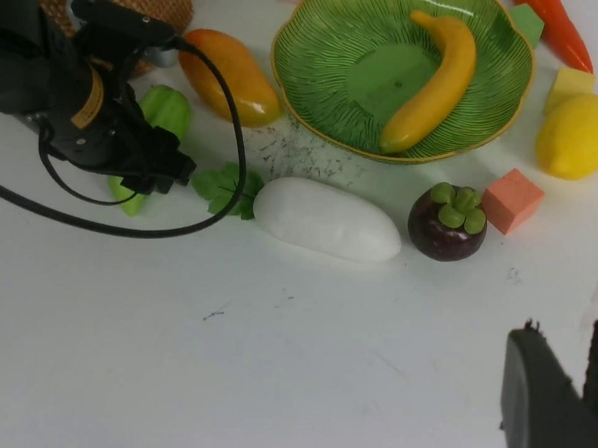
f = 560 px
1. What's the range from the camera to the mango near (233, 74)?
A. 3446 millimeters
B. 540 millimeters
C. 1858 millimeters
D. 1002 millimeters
B
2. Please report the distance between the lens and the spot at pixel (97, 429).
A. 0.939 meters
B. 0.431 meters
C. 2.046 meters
B
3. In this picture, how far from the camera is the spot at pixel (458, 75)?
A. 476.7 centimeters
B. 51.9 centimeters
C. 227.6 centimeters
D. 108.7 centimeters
B
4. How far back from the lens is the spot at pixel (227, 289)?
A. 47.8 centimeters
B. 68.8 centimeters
A
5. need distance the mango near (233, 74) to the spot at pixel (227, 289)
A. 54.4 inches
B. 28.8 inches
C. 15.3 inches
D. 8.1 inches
D
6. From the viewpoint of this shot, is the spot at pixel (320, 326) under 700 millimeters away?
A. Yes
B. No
A
